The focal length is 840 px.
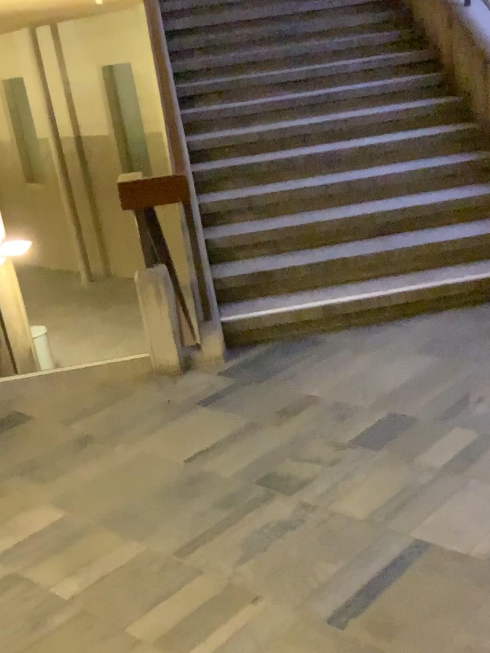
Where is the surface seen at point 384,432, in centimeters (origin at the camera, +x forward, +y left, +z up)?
(319, -53, -41)

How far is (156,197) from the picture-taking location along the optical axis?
4.02 meters

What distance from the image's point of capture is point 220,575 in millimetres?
2460

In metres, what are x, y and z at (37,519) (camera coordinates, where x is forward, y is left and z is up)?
(2.96, 0.72, -0.67)

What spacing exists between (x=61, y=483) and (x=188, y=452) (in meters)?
0.49

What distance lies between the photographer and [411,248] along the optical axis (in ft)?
15.5

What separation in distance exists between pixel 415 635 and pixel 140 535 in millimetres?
1027

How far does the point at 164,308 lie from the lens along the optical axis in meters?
4.18

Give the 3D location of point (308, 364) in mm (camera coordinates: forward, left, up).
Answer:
(4024, -304, -183)

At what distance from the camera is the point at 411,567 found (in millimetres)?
2345

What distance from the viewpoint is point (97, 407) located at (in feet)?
12.8

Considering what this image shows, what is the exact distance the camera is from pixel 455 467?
2.84 metres

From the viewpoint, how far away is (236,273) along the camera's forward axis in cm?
472

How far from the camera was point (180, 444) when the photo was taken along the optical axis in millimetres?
3367
